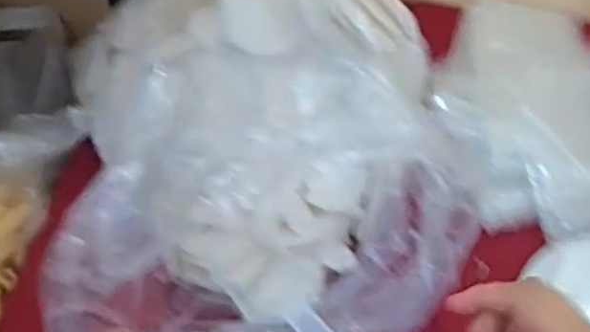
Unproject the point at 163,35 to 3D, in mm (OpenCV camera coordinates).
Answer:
(-105, -105, 542)

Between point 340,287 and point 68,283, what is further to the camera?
point 340,287

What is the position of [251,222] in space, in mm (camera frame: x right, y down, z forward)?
(-33, 44, 526)

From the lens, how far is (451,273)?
1.506ft

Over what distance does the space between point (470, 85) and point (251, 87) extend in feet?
0.653

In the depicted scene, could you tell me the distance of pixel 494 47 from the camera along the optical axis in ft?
1.984

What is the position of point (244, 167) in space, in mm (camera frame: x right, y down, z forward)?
(-40, 1, 532)

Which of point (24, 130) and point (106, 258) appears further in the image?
point (24, 130)

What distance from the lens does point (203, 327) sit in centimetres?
47.2

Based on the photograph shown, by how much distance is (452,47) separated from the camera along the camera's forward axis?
615 millimetres

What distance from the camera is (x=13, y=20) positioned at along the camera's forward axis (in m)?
0.858

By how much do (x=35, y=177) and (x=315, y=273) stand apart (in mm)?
244

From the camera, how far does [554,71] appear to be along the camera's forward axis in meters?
0.586

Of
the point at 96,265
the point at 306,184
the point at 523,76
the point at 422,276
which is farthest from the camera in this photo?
the point at 523,76

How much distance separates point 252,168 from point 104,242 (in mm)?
155

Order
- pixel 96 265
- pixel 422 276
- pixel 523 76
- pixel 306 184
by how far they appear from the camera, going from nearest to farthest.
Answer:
pixel 96 265
pixel 422 276
pixel 306 184
pixel 523 76

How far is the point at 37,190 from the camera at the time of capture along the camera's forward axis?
56.2 centimetres

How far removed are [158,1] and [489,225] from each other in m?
0.323

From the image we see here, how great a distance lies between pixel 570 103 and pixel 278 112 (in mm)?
258

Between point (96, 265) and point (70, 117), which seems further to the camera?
point (70, 117)

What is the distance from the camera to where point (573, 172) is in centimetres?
53.7

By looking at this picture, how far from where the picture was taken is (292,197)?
52.4 centimetres

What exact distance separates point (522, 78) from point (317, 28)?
0.198m
